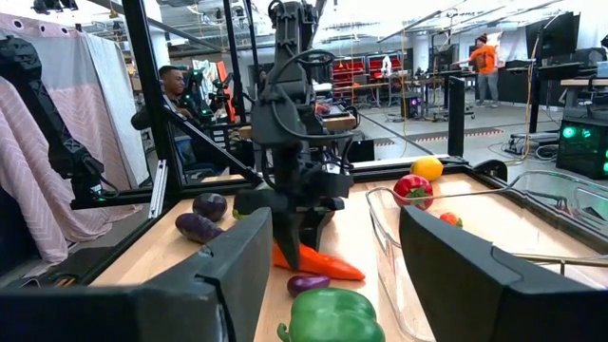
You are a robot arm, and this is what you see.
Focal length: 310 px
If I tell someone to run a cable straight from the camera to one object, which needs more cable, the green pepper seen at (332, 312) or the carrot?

the carrot

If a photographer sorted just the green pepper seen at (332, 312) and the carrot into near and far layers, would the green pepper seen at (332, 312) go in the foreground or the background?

the foreground

